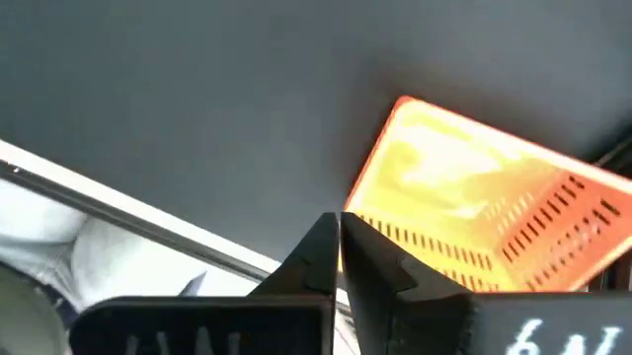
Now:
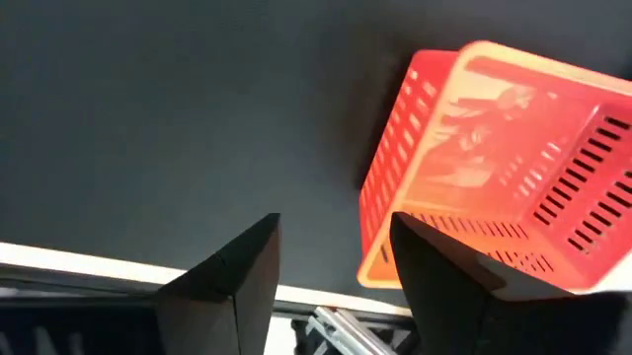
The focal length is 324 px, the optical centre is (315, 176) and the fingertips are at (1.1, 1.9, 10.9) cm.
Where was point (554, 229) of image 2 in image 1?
[515, 266]
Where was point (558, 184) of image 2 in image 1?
[525, 227]
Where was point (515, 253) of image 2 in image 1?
[468, 276]
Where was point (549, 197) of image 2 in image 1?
[516, 238]
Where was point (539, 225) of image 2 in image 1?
[504, 260]
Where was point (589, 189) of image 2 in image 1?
[544, 237]
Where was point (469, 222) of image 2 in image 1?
[433, 241]
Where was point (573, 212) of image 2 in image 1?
[530, 255]
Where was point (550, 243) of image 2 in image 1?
[509, 277]
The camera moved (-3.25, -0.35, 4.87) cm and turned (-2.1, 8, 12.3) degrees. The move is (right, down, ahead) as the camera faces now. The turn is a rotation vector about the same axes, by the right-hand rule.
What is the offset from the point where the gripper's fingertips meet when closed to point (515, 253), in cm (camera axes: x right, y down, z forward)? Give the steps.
Match in image 1: (468, 276)
Lens distortion: small
Without the rotation = (468, 276) rotated by (2.1, -8, -12.3) degrees = (430, 230)
Parallax in x = 430 - 515 = -85 px
Pixels from centre = 430 - 315 = 115 px
Depth = (focal length * move right - pixels from centre * move ahead) / parallax = (324 * (-3.25) - 115 * 4.87) / (-85) = (-1053 - 560.05) / (-85) = -1613.05 / (-85) = 19.0 cm
Right of the camera ~ 12.0 cm
Down from the camera ~ 4.6 cm
Offset = (right, down, depth) - fingertips = (12.0, 4.6, 19.0) - (1.1, 1.9, 10.9) = (10.9, 2.7, 8.1) cm
Between the fingers? no
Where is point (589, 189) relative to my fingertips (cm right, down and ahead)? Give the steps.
Match in image 1: (544, 237)
Lens distortion: small
Without the rotation = (544, 237) rotated by (2.1, -8, -12.3) degrees = (487, 179)
Parallax in x = 487 - 589 = -102 px
Pixels from centre = 487 - 315 = 172 px
Depth = (focal length * move right - pixels from centre * move ahead) / parallax = (324 * (-3.25) - 172 * 4.87) / (-102) = (-1053 - 837.64) / (-102) = -1890.64 / (-102) = 18.5 cm
Right of the camera ~ 15.9 cm
Down from the camera ~ 0.8 cm
Offset = (right, down, depth) - fingertips = (15.9, 0.8, 18.5) - (1.1, 1.9, 10.9) = (14.8, -1.1, 7.6) cm
Between the fingers? no
